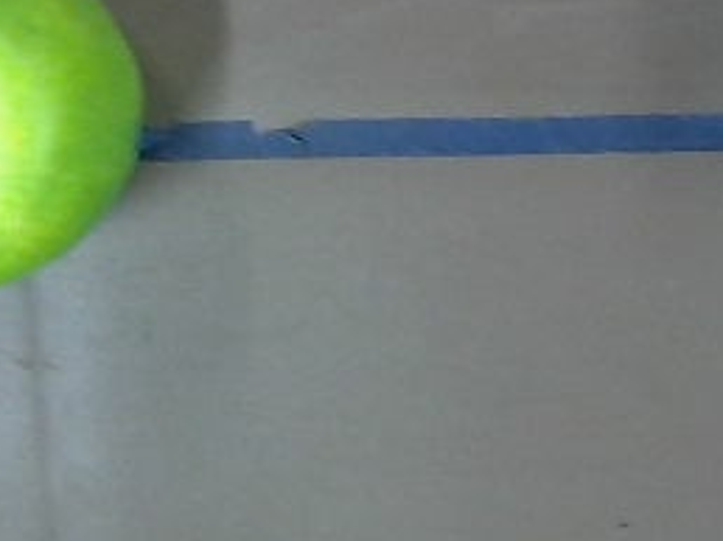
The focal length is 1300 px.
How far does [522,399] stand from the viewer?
1.141 feet

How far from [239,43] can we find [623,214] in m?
0.108

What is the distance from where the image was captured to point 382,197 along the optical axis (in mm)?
335

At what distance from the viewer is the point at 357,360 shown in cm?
34.6

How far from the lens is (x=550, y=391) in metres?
0.347

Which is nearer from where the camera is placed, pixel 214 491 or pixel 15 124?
pixel 15 124

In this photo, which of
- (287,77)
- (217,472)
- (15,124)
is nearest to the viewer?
(15,124)

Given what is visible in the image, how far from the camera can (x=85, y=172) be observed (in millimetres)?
279

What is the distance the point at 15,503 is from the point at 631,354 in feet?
0.558

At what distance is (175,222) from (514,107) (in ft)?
0.301

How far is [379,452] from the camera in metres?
0.352

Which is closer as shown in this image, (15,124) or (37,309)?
(15,124)

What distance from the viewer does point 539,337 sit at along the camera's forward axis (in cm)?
34.4

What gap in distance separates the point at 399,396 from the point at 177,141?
0.291 feet

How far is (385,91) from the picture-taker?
0.328 m

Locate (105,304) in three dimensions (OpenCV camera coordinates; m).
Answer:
(-0.067, 0.009, 0.343)

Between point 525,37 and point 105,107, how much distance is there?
108mm

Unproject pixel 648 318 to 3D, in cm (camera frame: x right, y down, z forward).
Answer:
(7.6, 1.3, 34.2)

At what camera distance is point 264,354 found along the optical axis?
1.135ft

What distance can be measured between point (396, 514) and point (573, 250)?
0.285ft

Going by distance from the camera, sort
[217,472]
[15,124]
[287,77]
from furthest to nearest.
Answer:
[217,472], [287,77], [15,124]

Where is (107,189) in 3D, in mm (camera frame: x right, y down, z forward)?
(-55, -18, 288)
